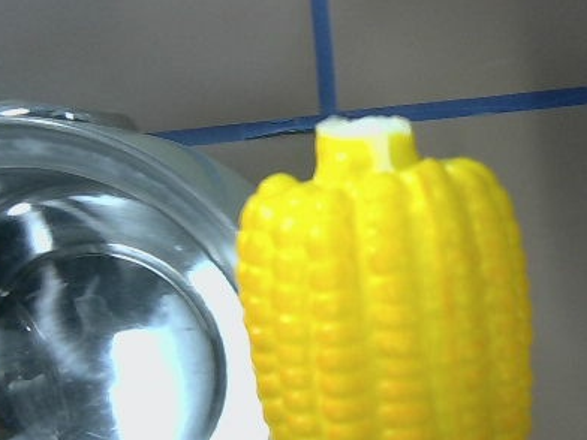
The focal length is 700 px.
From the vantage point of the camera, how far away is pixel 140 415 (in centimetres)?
37.3

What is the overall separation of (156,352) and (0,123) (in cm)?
15.0

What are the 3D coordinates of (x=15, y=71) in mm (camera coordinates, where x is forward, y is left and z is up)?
(412, 159, 86)

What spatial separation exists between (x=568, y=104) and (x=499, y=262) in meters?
0.294

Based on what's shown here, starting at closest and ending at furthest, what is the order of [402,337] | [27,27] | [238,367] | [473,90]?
[402,337]
[238,367]
[473,90]
[27,27]

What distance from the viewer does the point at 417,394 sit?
11.3 centimetres

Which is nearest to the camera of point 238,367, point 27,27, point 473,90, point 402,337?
point 402,337

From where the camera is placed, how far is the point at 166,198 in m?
0.271

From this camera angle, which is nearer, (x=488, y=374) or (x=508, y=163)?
(x=488, y=374)

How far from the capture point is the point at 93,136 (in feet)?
0.877

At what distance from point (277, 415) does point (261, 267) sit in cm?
2.7

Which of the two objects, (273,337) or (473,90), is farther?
(473,90)

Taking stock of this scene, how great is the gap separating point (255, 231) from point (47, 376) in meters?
0.294

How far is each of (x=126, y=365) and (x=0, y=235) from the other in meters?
0.092

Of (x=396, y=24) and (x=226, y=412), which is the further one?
(x=396, y=24)

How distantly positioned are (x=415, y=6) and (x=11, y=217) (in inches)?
9.45

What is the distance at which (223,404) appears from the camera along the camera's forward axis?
36.4cm

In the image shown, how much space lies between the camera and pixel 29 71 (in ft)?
1.350

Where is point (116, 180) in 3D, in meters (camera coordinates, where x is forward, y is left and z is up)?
(0.277, 0.069, 0.015)

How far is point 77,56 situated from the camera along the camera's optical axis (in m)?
0.408

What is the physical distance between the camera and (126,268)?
14.74 inches

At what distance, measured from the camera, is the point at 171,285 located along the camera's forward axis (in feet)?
1.218

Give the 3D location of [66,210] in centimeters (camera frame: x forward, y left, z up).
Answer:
(35.1, 11.1, 0.5)
